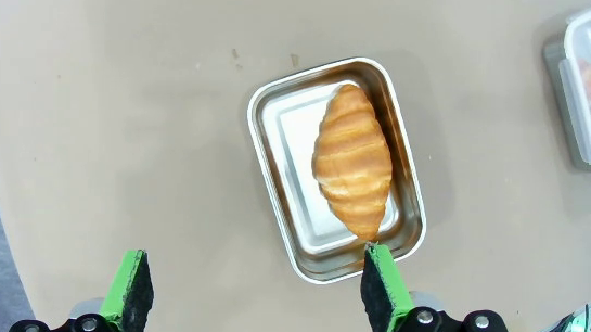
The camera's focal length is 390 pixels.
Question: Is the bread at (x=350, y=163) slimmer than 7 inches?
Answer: yes

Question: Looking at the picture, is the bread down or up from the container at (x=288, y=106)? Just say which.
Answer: down

